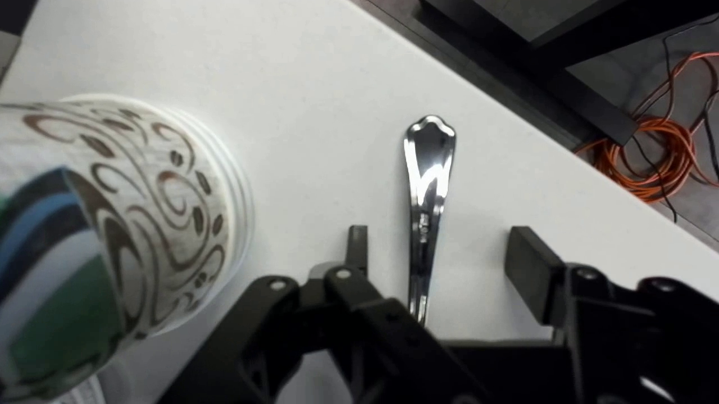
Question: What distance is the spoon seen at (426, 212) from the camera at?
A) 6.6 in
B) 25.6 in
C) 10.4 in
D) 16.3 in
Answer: A

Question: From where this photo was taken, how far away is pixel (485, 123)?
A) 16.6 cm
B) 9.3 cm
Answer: A

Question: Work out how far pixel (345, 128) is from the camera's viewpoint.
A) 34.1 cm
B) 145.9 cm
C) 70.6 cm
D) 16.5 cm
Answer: D

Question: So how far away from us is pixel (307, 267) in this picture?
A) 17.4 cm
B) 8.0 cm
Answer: A

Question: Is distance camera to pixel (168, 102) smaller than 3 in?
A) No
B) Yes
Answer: A

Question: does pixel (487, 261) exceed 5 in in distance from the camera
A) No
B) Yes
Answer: B

